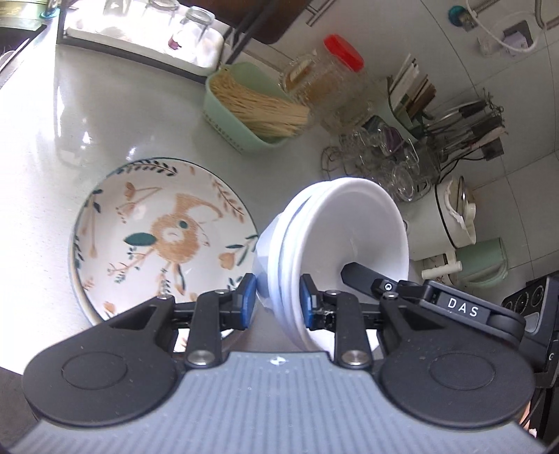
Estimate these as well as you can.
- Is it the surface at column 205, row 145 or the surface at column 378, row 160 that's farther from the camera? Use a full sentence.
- Of the surface at column 205, row 145 and the surface at column 378, row 160, the more remote from the camera is the surface at column 378, row 160.
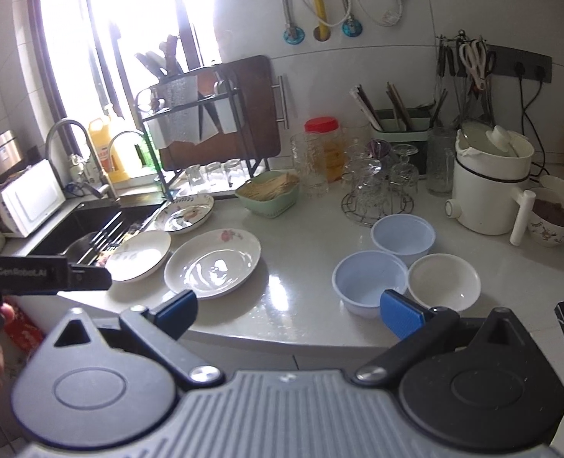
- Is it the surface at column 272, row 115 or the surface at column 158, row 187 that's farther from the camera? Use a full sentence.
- Of the surface at column 272, row 115 and the surface at column 158, row 187, the more remote from the camera is the surface at column 158, row 187.
